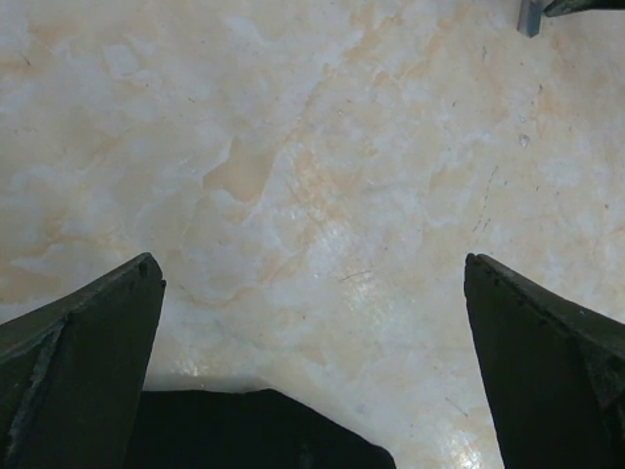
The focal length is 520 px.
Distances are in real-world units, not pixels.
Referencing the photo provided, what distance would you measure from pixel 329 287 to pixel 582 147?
22.7cm

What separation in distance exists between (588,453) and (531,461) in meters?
0.025

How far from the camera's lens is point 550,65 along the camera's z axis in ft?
1.191

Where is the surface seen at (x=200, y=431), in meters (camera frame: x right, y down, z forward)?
(-0.050, 0.087, 0.234)

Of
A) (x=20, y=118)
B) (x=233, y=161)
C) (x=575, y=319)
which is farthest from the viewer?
(x=233, y=161)

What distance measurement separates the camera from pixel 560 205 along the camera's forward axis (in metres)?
0.359

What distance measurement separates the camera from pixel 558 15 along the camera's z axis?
1.160 ft

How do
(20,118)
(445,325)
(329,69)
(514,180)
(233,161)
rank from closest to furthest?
1. (20,118)
2. (233,161)
3. (329,69)
4. (445,325)
5. (514,180)

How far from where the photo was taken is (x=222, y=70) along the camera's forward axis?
0.263 meters

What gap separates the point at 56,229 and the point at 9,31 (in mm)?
91

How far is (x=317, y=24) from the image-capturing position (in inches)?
11.31

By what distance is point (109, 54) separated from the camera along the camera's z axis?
24.0 centimetres

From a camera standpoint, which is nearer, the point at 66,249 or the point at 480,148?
the point at 66,249

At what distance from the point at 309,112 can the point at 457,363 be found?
17.3 centimetres

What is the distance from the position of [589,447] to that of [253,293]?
7.71 inches

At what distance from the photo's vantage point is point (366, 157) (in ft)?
0.972

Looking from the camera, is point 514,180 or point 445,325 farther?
point 514,180

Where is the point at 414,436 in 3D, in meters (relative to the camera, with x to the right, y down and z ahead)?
(0.058, 0.115, 0.300)

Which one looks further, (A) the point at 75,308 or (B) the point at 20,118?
(B) the point at 20,118

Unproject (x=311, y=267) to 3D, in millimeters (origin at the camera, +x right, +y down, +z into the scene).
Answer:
(-1, 17, 278)

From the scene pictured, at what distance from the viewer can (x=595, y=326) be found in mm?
92

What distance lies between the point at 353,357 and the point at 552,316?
19.7 centimetres

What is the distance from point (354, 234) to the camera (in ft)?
0.952
